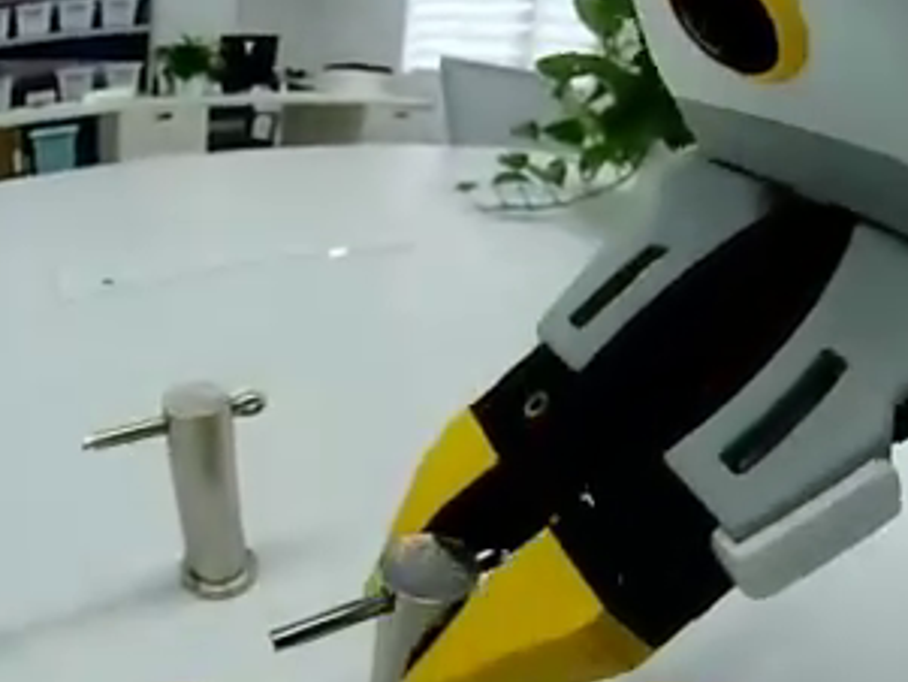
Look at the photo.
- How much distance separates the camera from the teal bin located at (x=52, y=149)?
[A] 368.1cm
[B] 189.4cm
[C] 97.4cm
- A
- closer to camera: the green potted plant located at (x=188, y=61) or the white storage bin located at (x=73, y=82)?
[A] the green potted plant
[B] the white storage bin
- A
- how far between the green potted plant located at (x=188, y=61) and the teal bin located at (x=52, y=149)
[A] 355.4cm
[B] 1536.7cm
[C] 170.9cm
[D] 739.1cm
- C
